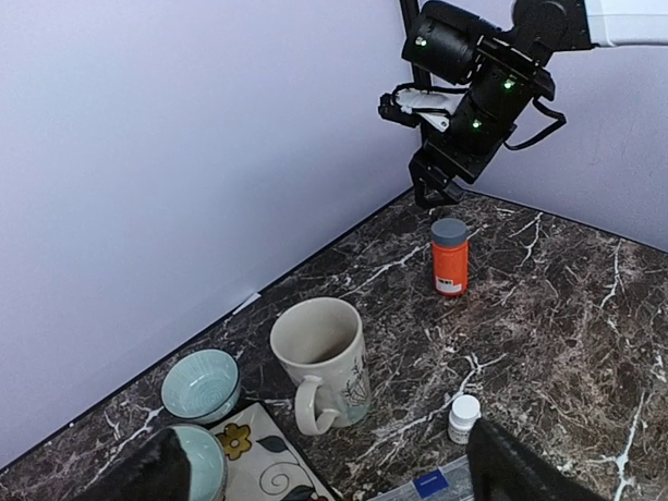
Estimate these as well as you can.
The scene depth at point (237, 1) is 48 cm.
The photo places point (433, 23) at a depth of 28 cm.
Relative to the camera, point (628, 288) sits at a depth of 46 cm.
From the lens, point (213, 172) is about 55 cm away.
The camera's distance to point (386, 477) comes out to 34 cm.
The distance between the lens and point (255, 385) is 48 cm.
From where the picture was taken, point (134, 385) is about 51 cm away.
